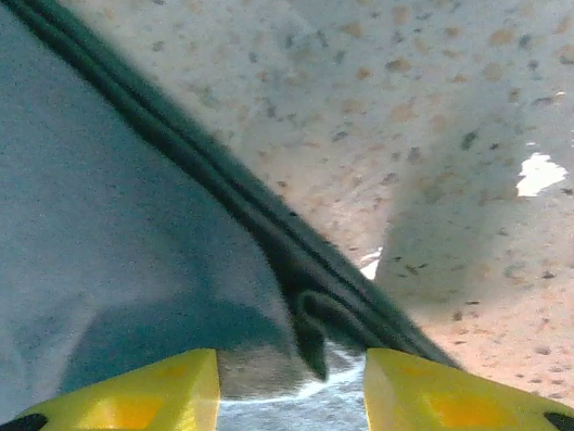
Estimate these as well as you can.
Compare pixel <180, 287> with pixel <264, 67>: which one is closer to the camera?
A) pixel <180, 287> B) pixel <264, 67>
B)
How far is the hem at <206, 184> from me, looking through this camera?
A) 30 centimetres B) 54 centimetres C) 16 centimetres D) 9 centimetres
D)
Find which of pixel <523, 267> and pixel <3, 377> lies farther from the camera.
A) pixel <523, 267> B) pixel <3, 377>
B)
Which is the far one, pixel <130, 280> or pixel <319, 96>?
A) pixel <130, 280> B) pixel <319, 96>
A)
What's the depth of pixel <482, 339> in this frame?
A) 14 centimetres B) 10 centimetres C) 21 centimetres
B)
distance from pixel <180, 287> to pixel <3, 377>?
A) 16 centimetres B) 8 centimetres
B)
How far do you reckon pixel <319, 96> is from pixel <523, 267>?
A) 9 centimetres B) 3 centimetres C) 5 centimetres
C)
